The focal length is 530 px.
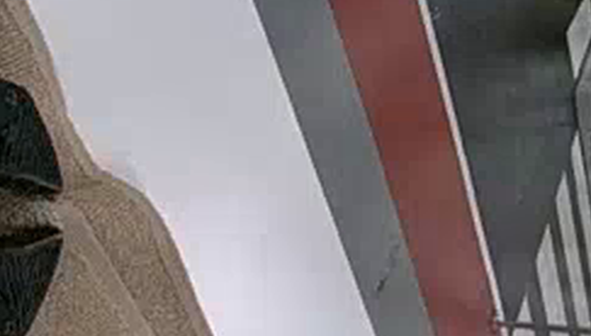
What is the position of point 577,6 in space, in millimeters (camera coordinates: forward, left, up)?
(6680, -3258, 1867)

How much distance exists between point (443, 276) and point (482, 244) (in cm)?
67.6

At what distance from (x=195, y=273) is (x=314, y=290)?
114 millimetres

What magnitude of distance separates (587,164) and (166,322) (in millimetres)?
6723

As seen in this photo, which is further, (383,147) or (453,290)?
(453,290)

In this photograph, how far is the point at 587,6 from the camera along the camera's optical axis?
7214 millimetres

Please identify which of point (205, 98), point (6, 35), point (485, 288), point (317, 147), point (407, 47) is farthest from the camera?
point (485, 288)

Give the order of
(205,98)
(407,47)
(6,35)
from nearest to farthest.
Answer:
(6,35) < (205,98) < (407,47)

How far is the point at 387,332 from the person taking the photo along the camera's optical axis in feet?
7.09

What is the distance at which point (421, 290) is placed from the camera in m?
2.47

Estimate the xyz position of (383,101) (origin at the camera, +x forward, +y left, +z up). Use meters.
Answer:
(2.307, -0.359, 0.276)

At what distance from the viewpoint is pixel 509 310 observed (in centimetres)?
356.1

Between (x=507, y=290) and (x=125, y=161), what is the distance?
12.186 ft

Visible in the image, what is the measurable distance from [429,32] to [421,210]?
93.3cm

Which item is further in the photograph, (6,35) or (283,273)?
(283,273)

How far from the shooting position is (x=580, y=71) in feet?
21.14

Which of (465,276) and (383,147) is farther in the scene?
(465,276)

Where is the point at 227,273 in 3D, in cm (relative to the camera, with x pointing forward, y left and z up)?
(29.6, 3.9, -6.1)

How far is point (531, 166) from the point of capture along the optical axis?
4.34 m

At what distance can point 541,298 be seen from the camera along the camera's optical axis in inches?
169.04

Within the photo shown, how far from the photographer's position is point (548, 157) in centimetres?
488.9

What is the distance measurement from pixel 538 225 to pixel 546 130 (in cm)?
94.7

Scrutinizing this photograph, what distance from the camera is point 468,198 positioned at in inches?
122.21
